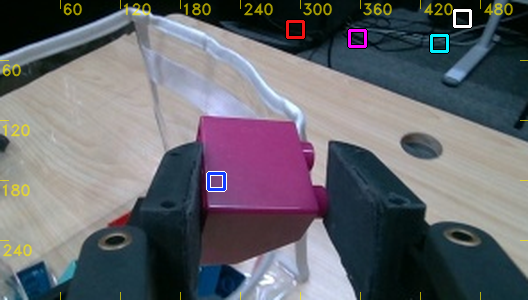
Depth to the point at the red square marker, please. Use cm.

Along the camera's viewing axis, the point at the red square marker is 187.6 cm out.

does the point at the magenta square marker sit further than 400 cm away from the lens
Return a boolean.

false

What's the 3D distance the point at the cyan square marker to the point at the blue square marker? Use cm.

As the crow flies, the point at the cyan square marker to the point at the blue square marker is 214.8 cm.

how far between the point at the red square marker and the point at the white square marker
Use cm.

Straight-line distance, the point at the red square marker to the point at the white square marker: 92.8 cm.

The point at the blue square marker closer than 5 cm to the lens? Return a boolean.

false

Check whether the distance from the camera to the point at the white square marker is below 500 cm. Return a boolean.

true

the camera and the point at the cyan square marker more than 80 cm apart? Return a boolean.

true

